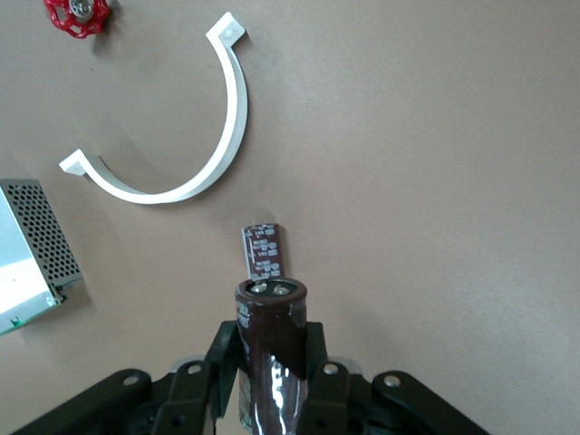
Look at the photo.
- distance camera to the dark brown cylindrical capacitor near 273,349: 13.9 cm
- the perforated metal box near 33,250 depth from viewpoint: 30.6 cm
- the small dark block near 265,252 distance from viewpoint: 27.2 cm
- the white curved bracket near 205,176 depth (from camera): 27.9 cm
